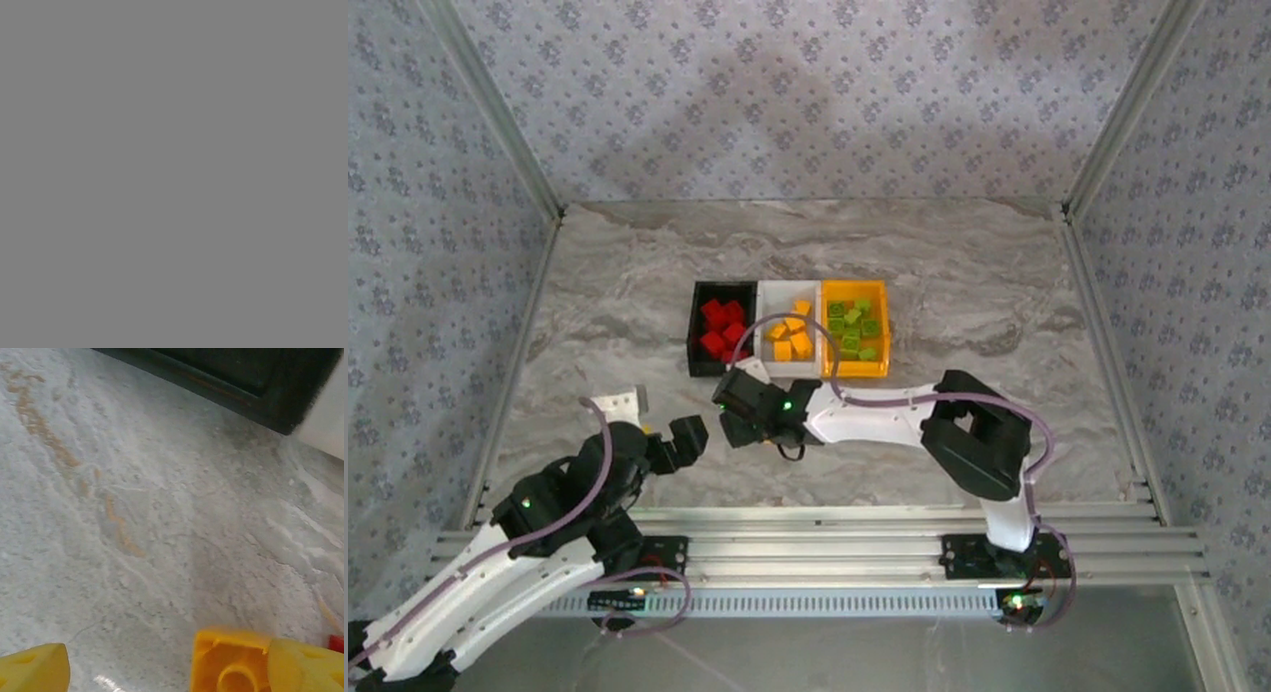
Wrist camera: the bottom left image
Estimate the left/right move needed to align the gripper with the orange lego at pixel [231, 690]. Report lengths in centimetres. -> Approximately 2.2 centimetres right.
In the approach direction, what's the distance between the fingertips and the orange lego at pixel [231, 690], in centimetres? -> I'd say 0.6 centimetres.
